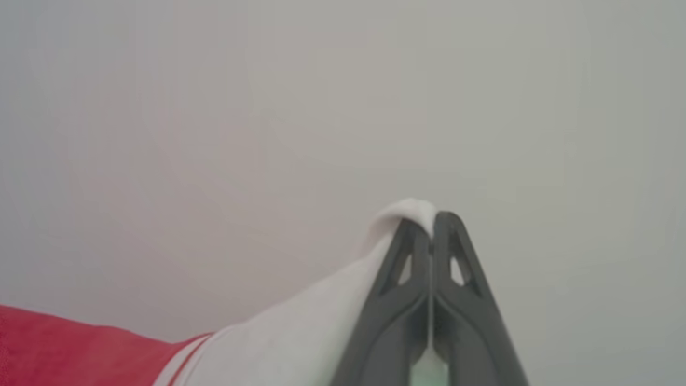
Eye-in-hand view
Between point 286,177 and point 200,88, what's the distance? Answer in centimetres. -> 9.2 cm
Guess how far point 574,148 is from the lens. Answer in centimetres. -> 28.6 cm
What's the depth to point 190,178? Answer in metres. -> 0.375 m
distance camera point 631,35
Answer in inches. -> 10.4 in
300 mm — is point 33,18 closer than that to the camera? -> No
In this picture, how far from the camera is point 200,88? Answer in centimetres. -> 36.0 cm
